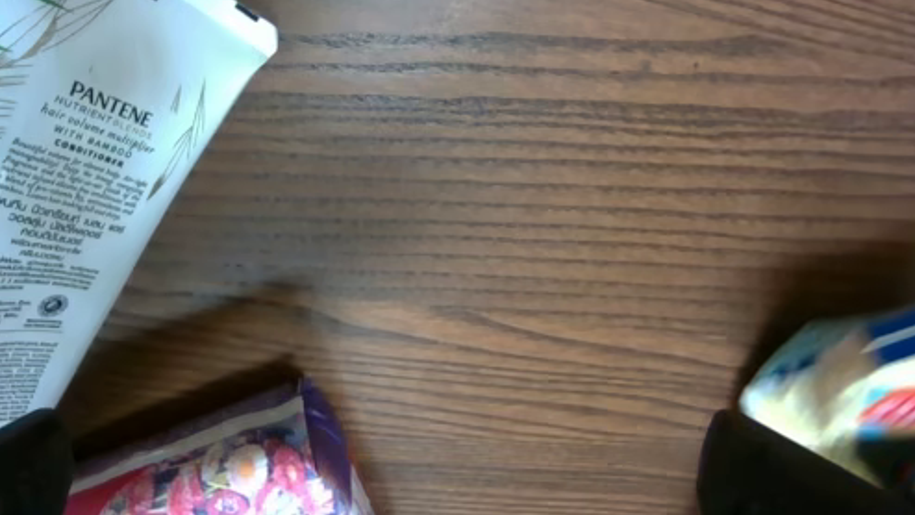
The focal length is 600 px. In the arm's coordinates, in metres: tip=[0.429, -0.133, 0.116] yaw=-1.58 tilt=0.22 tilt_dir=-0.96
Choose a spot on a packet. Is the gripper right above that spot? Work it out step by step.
Packet: pixel (236, 489)
Going straight down, the gripper lands at: (309, 216)
Offset right in the picture: about -0.027 m
Offset up in the picture: about -0.068 m
Picture right, in the arm's axes = (cos(yaw), sin(yaw)) = (cos(-1.58), sin(-1.58)) = (-0.009, -1.000)
Picture up, in the arm's axes = (-sin(yaw), cos(yaw)) = (1.000, -0.009)
Move = offset right * picture right + offset up * picture up = -0.027 * (-0.009, -1.000) + (-0.068) * (1.000, -0.009) = (-0.068, 0.028) m
Goal = tip + move = (0.429, -0.133) + (-0.068, 0.028) = (0.361, -0.105) m
Distance to move = sqrt((-0.068)^2 + 0.028^2) = 0.074 m
Lined up (within 0.02 m)? 0.074 >= 0.02, so no
